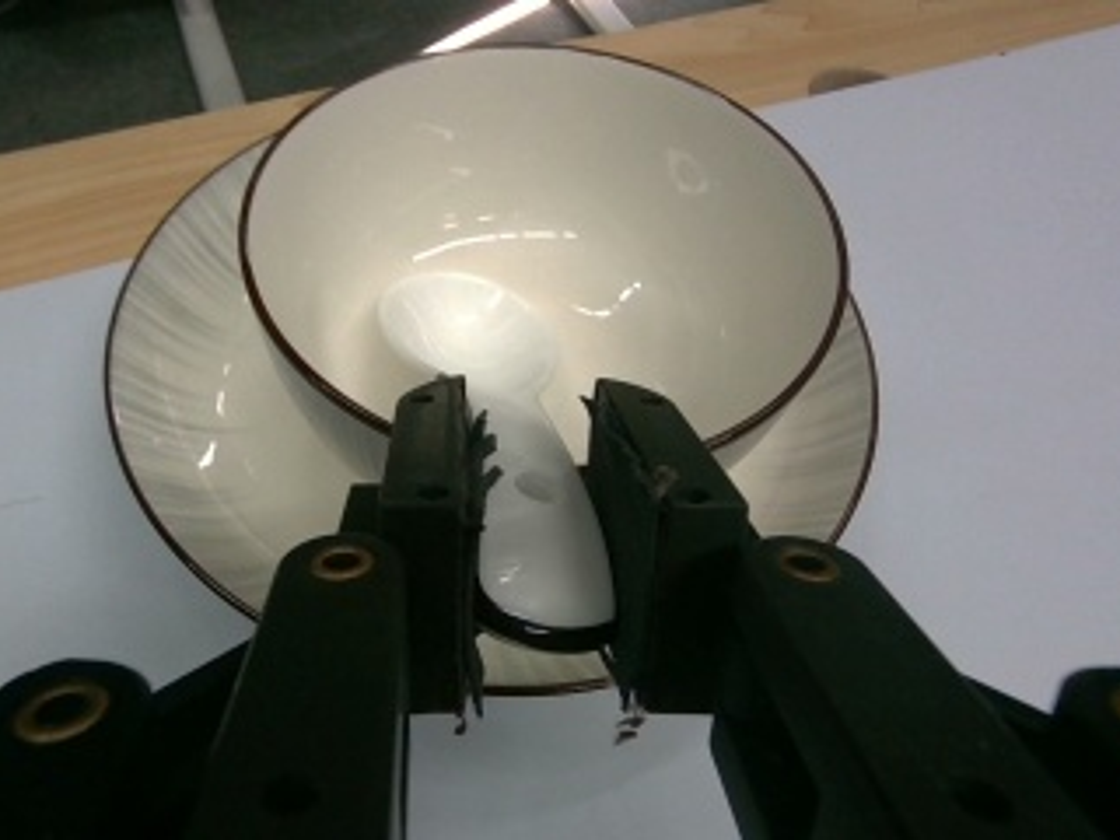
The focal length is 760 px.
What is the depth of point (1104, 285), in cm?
24.1
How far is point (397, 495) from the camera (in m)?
0.078
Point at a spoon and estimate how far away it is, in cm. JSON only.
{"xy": [558, 579], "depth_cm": 9.0}
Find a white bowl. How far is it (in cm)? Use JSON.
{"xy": [544, 169], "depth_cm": 18.5}
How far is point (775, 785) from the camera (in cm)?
6.5
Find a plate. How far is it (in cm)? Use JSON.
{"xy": [243, 456], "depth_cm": 18.3}
